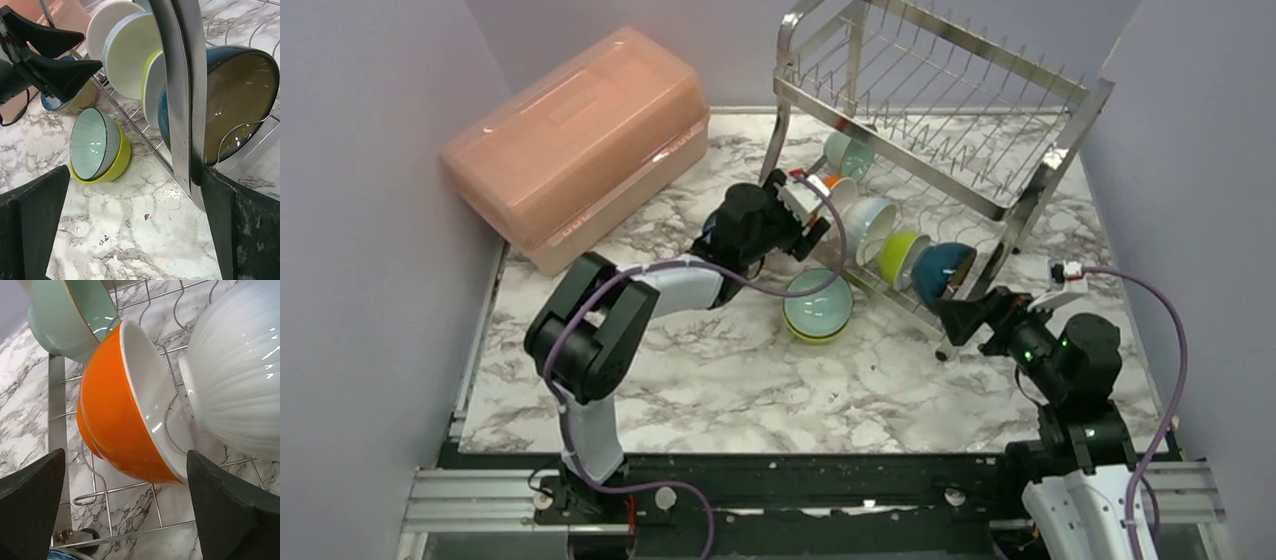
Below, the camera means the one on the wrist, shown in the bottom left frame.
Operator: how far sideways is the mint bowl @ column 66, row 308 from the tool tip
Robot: 4.8 centimetres left.
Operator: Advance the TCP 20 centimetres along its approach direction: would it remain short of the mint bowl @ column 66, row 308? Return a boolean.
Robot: False
